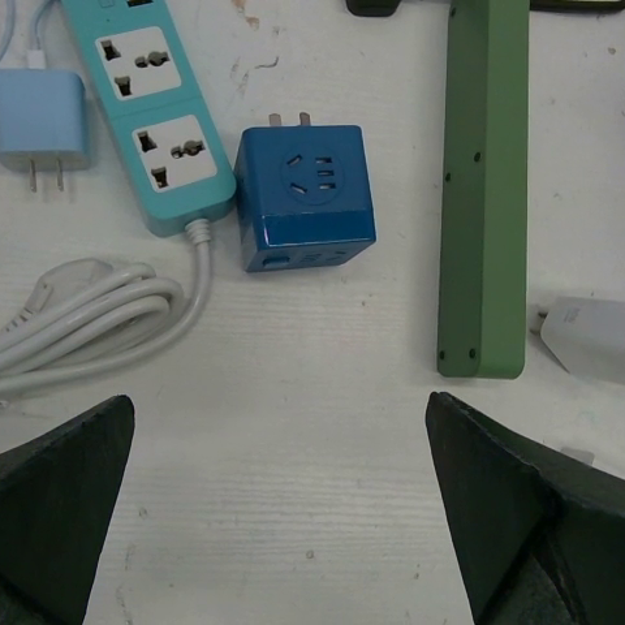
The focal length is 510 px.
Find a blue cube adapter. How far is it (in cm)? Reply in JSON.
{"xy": [305, 194], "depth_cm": 23.6}
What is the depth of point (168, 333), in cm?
26.4
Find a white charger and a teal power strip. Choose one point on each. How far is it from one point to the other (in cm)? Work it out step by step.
White charger: pixel (613, 341), depth ≈ 26.7 cm
Teal power strip: pixel (152, 117), depth ≈ 25.1 cm
Gap in the image plane ≈ 26.4 cm
Depth gap = 26.7 − 25.1 = 1.6 cm
Distance = √(gap in the image plane² + depth gap²) = √(26.4² + 1.6²) = 26.4 cm
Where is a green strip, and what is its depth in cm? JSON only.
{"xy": [483, 182], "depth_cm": 27.6}
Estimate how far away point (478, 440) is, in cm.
10.5
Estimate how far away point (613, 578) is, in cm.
6.1
